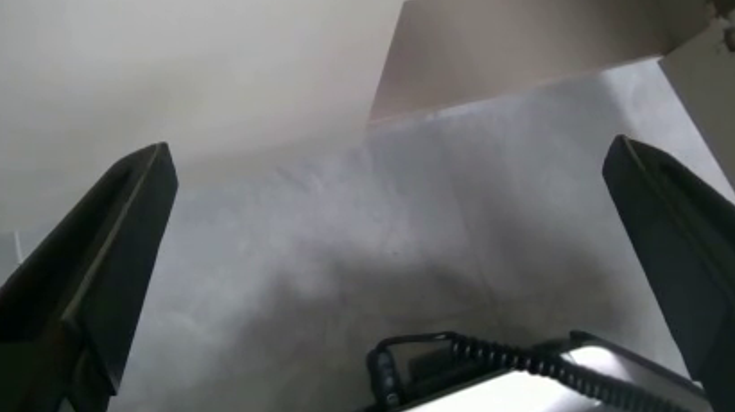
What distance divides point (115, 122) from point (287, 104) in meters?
0.140

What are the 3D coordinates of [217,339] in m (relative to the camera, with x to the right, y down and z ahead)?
(-0.187, 0.166, 0.729)

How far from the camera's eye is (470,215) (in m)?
0.790

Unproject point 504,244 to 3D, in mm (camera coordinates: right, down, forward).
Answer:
(182, 51, 790)

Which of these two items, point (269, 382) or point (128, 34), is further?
point (269, 382)

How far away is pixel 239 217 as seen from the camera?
29.50 inches

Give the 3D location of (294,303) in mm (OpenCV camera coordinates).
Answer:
(-93, 123, 746)

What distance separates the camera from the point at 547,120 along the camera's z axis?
82.4cm

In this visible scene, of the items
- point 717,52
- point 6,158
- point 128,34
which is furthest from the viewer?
point 717,52

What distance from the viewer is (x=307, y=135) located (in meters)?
0.610

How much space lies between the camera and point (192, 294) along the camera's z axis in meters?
0.730

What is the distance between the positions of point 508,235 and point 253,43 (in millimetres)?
532

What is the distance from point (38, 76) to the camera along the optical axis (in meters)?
0.306

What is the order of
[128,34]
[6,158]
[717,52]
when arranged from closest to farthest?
[128,34]
[6,158]
[717,52]

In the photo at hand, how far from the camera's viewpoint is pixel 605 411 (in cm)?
52.8

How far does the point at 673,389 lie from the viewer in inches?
20.47

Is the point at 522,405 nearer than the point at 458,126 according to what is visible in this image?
Yes

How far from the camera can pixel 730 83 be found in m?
0.648

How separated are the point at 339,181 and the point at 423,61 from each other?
192 millimetres

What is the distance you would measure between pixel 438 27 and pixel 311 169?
241 millimetres

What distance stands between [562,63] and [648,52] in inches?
4.50

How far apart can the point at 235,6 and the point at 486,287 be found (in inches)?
22.55

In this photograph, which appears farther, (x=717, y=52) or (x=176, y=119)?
(x=717, y=52)
